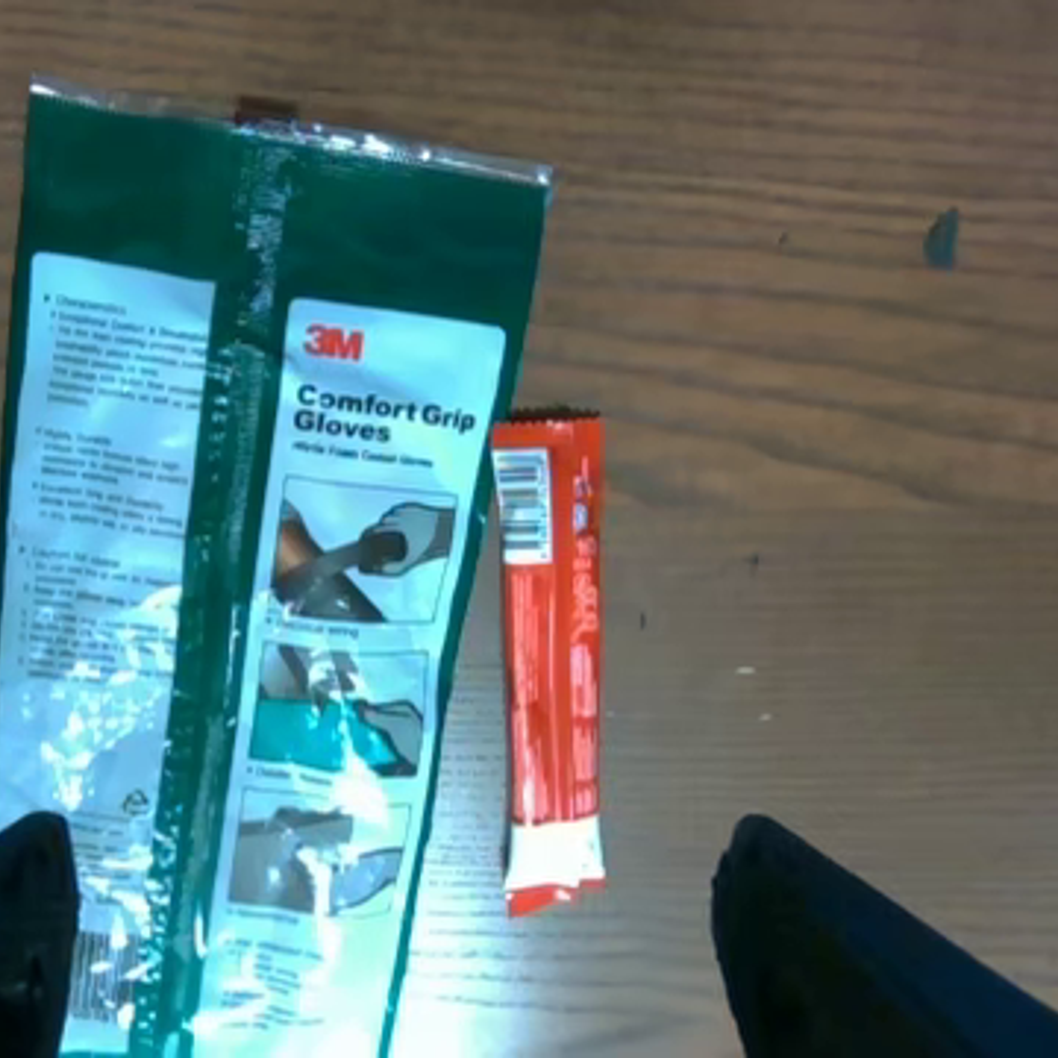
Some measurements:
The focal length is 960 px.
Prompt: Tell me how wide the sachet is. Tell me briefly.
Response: I'd estimate 29 mm.

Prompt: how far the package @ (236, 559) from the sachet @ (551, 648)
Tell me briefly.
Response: ~96 mm

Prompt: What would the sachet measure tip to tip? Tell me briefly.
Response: It comes to about 158 mm.

